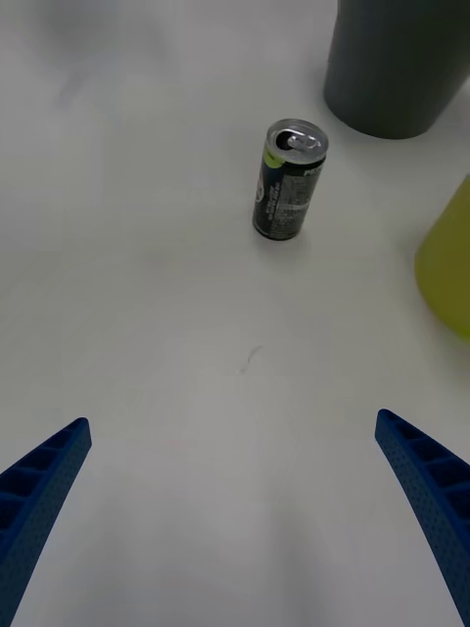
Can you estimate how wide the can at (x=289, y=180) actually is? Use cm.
4.9 cm
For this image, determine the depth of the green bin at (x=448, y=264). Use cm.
32.8 cm
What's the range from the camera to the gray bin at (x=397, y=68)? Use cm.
40.2 cm
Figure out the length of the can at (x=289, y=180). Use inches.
4.4 in
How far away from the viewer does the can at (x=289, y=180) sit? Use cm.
31.7 cm
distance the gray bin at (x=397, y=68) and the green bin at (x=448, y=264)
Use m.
0.230 m
